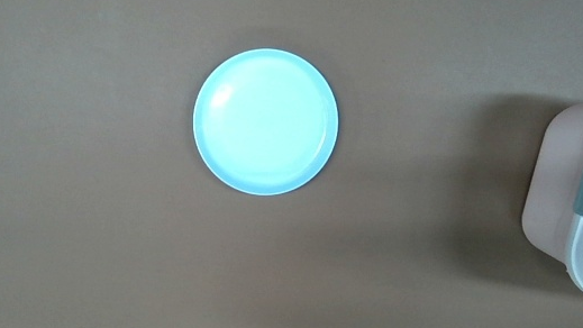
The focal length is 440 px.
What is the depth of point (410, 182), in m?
0.588
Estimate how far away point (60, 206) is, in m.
0.602
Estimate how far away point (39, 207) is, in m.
0.603
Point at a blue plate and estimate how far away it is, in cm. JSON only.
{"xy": [264, 110], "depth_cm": 57.1}
